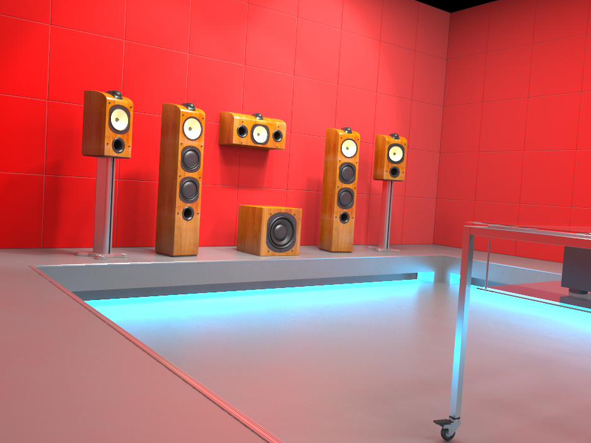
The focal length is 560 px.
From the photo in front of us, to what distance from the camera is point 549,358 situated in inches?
109

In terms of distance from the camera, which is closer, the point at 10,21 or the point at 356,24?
the point at 10,21

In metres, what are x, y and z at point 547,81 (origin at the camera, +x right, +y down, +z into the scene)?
(2.30, -1.28, 5.10)

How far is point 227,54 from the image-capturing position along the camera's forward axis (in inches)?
177

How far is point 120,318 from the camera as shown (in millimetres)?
3027

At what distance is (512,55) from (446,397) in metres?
4.26

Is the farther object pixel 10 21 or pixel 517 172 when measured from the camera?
pixel 517 172

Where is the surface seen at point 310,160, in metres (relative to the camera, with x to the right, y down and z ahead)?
(0.13, -0.55, 5.07)

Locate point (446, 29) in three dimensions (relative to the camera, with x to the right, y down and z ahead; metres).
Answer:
(1.62, -2.06, 6.00)

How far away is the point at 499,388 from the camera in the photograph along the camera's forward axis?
7.47ft

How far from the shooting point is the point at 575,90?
490cm

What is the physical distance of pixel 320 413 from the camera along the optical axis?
1909 mm

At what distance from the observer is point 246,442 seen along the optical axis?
1108 millimetres

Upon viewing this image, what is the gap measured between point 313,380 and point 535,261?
3.40m

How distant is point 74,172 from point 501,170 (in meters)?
3.89

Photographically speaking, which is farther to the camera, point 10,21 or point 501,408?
point 10,21

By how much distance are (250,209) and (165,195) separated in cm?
69

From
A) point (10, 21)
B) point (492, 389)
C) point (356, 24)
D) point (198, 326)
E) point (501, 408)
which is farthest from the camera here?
point (356, 24)

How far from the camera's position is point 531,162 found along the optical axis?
5.22m

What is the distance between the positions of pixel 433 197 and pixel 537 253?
1.30 m

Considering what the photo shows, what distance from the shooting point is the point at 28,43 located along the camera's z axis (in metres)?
3.64

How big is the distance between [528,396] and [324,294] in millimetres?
2028

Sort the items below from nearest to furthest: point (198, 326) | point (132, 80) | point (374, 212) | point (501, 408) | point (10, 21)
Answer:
point (501, 408)
point (198, 326)
point (10, 21)
point (132, 80)
point (374, 212)
